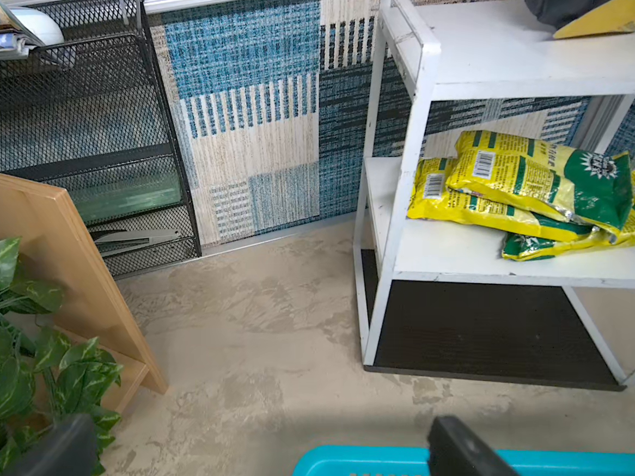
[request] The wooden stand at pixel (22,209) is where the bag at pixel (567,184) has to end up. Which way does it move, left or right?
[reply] left
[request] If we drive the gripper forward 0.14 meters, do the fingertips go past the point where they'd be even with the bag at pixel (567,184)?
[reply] No
